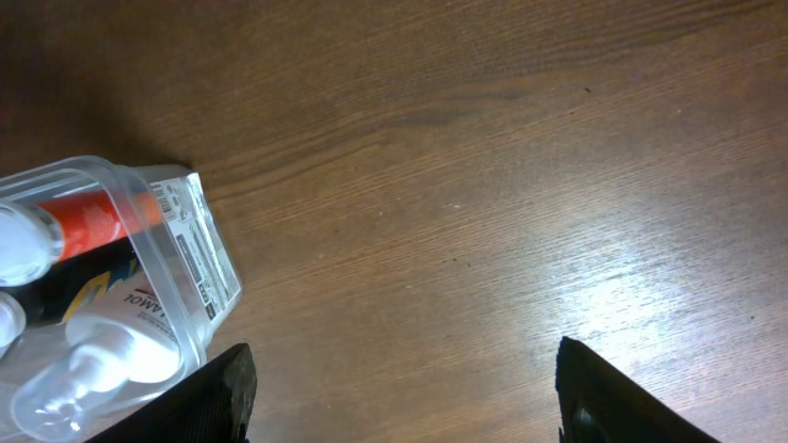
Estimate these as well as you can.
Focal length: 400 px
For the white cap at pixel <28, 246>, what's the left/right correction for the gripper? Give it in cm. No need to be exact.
Roughly 14 centimeters to the left for the white cap at pixel <28, 246>.
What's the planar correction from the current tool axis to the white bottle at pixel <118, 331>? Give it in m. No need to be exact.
The alignment correction needed for the white bottle at pixel <118, 331> in the gripper frame is 0.14 meters to the left and 0.07 meters down.
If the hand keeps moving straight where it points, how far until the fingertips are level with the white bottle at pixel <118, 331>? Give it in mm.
92 millimeters more.
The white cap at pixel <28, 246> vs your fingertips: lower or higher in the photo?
The white cap at pixel <28, 246> is higher in the photo.
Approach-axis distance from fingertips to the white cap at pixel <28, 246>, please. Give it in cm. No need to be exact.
About 6 centimeters along the axis.
